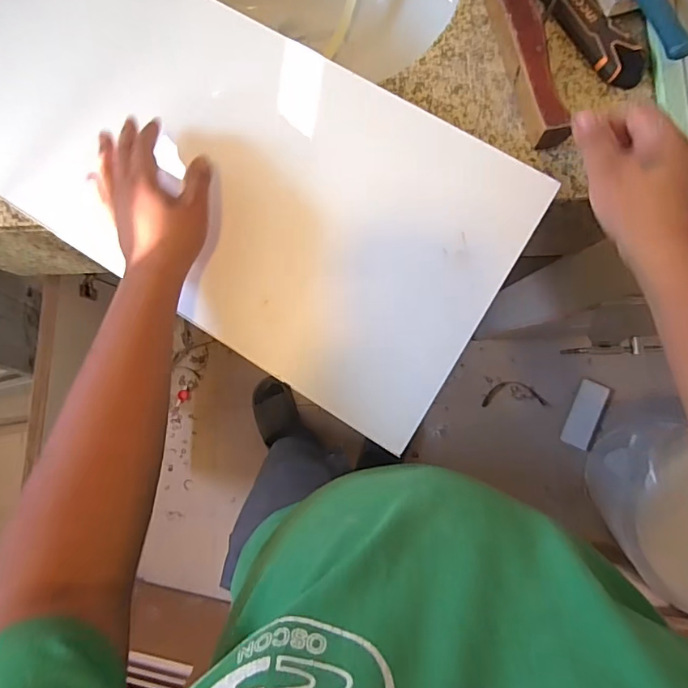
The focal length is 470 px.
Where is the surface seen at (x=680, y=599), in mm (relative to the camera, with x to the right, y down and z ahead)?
(587, 441, 919)

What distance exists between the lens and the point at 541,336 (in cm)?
132.3

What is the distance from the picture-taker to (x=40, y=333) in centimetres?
77.5

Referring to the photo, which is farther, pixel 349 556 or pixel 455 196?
pixel 455 196

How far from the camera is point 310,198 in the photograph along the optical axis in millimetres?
459

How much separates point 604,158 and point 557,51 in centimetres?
23.9

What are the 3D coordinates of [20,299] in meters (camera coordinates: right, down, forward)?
(-0.861, -0.124, 1.174)

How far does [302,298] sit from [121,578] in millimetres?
271

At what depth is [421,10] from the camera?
650 mm

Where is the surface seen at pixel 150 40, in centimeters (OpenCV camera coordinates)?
(-21.4, -33.5, 46.9)

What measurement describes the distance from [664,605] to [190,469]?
112.6 cm

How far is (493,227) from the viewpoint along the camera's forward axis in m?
0.450

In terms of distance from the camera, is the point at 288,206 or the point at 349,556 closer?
the point at 349,556

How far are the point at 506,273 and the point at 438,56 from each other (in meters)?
0.264

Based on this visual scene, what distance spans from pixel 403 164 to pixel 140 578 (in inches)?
52.65

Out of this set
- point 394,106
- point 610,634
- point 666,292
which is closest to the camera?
point 610,634

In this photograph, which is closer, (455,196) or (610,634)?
(610,634)

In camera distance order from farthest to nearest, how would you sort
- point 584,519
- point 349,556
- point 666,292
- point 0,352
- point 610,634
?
point 584,519, point 0,352, point 666,292, point 349,556, point 610,634

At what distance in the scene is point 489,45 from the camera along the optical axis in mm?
502

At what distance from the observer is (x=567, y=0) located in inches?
19.04

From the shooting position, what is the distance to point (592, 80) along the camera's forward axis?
1.643 feet

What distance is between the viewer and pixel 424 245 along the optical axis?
0.459m

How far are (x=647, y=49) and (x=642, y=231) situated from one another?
30.3 cm
